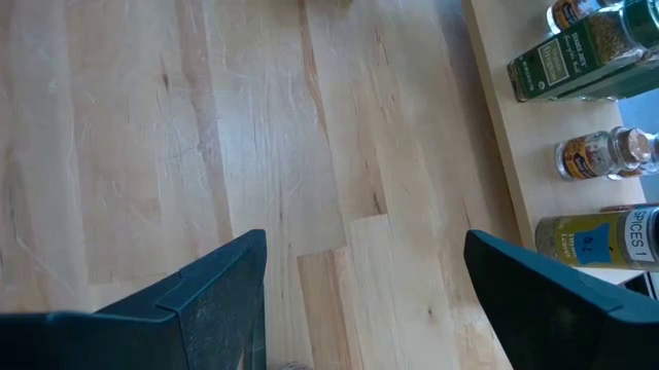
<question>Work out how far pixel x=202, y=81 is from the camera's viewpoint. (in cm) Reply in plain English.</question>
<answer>Relative to the camera, pixel x=202, y=81 sits at a depth of 24.7 cm.</answer>
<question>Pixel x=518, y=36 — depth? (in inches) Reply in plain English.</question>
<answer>From the viewpoint of this photo, pixel x=518, y=36 is 13.2 in away.</answer>
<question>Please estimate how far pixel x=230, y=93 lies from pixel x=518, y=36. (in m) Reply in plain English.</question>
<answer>The Euclidean distance from pixel x=230, y=93 to pixel x=518, y=36 measures 0.289 m.</answer>
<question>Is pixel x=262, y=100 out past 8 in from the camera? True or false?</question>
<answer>True</answer>
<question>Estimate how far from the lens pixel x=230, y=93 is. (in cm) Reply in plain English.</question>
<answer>The camera is separated from pixel x=230, y=93 by 25.4 cm.</answer>
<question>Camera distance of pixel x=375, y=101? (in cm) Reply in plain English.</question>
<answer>Pixel x=375, y=101 has a depth from the camera of 30.5 cm.</answer>
